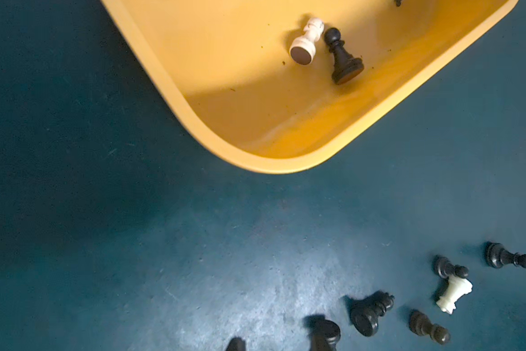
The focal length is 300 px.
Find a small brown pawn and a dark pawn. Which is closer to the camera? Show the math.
Small brown pawn: pixel (423, 328), depth ≈ 22.7 cm
Dark pawn: pixel (348, 66), depth ≈ 19.2 cm
Comparison: 19.2 < 22.7
Answer: dark pawn
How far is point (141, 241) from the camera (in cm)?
16.3
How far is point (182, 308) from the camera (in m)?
0.171
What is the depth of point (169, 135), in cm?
16.8
